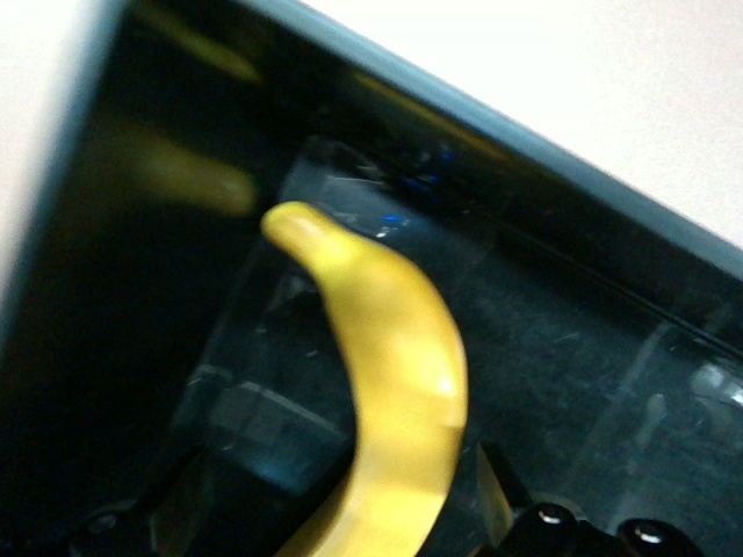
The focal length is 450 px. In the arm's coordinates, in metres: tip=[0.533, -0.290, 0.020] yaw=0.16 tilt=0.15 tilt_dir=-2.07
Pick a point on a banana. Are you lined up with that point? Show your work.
Banana: at (389, 371)
Spot straight below the gripper: (356, 416)
Offset right in the image ~ 0.017 m
Offset up in the image ~ 0.038 m
Image right, in the arm's axes = (cos(yaw), sin(yaw)) = (cos(0.16), sin(0.16)) = (0.987, 0.159)
Image up, in the arm's axes = (-sin(yaw), cos(yaw)) = (-0.159, 0.987)
Move = offset right * image right + offset up * image up = 0.017 * (0.987, 0.159) + 0.038 * (-0.159, 0.987) = (0.011, 0.040) m
New position = tip + move = (0.533, -0.290) + (0.011, 0.040) = (0.544, -0.250) m
Distance to move = sqrt(0.011**2 + 0.040**2) = 0.041 m
Lined up (within 0.02 m)? 0.041 >= 0.02, so no
